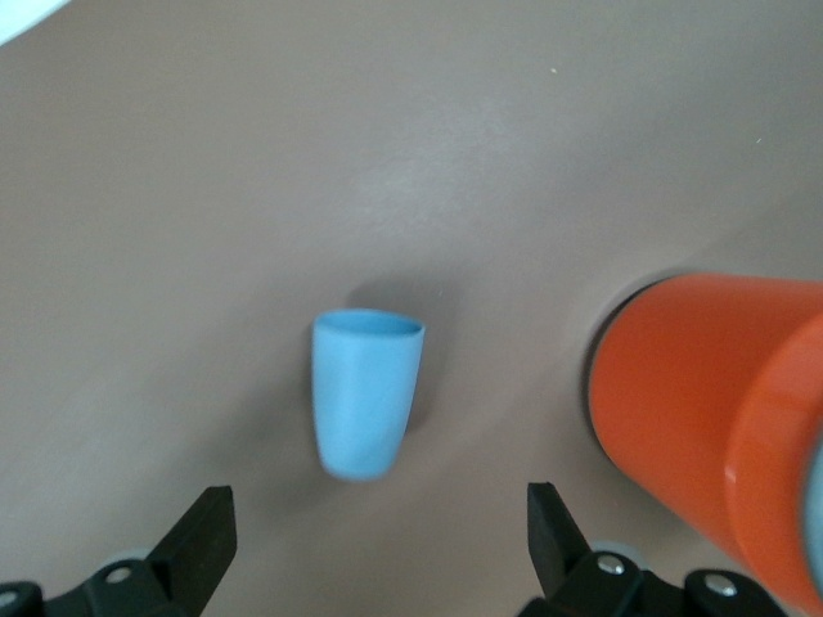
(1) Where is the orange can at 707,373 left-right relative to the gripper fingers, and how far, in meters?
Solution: 0.177 meters right.
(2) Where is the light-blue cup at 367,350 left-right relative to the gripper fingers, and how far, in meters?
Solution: 0.019 meters left.
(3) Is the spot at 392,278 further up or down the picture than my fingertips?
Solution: Up.
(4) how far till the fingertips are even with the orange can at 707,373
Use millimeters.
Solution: 115 millimeters.
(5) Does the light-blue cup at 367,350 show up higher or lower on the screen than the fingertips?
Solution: Higher.
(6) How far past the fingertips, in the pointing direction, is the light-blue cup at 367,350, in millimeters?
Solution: 163 millimeters.
